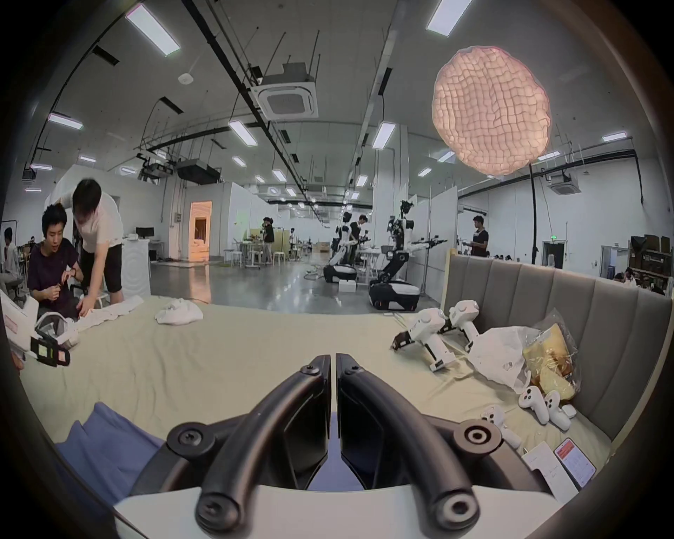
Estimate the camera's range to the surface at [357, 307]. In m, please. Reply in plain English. The surface at [357, 307] appears at a camera distance of 2.705 m.
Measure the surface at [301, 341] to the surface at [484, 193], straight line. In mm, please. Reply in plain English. The straight-line distance between the surface at [301, 341] and the surface at [484, 193] is 8942 mm.
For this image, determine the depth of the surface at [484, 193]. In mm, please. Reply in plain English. The surface at [484, 193] lies at roughly 6303 mm from the camera.
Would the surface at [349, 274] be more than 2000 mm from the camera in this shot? yes
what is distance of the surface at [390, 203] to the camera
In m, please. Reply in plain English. The camera is separated from the surface at [390, 203] by 5.789 m.
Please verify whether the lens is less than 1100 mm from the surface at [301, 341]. yes
